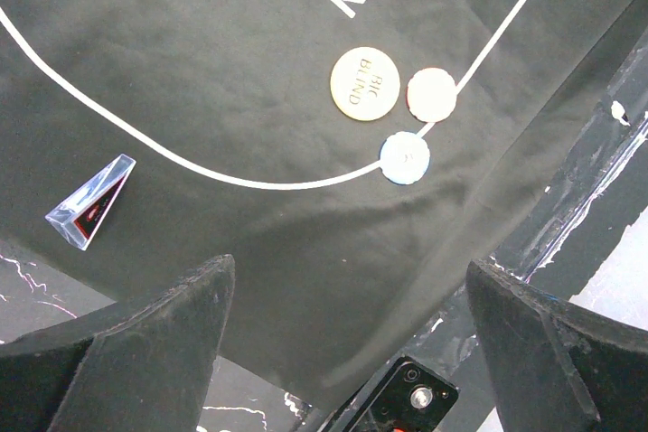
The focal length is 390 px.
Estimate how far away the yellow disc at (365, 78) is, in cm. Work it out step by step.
True size ≈ 5.1 cm
Opposite edges: (365, 47), (365, 120)
Size in the image = 120 - 47 = 73 px
Depth = focal length × true size / size in the image = 390 × 5.1 / 73 = 27.2 cm
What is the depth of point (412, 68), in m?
0.288
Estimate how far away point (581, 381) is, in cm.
7.5
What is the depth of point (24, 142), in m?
0.247
